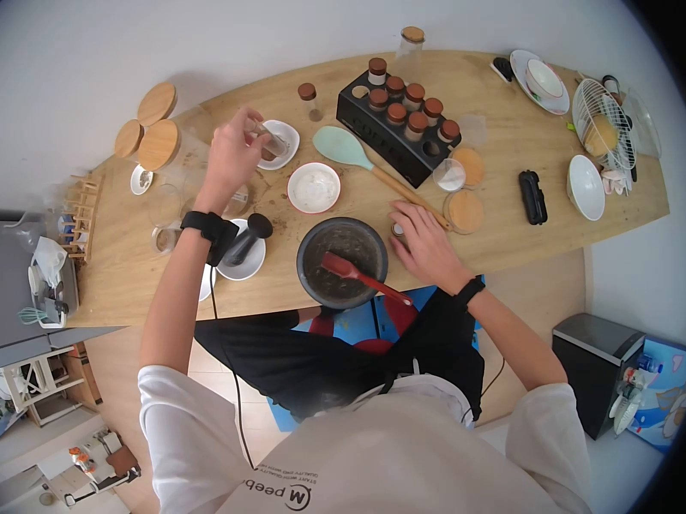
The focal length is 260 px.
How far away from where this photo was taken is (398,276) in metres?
0.46

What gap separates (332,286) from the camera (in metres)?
0.42

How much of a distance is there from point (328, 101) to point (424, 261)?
0.36m

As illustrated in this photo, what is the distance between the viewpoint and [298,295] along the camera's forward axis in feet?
1.60

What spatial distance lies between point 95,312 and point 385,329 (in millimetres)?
1041

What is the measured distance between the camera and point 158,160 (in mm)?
336

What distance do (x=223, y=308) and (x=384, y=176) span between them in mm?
397

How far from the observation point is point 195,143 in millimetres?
475

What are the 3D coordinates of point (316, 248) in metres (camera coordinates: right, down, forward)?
(-0.042, -0.013, 0.415)

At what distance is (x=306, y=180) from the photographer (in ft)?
1.51

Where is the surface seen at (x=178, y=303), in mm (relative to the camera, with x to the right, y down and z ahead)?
(-187, 54, 256)

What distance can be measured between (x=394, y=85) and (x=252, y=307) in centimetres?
47.7

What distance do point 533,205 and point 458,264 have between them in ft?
0.77

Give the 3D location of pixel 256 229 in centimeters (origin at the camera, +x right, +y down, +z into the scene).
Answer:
(-14.1, -4.6, 41.6)

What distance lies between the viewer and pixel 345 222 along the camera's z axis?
0.38 metres

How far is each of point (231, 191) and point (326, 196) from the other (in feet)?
0.65

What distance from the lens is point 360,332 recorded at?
101.5 cm

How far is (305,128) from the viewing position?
0.48 m
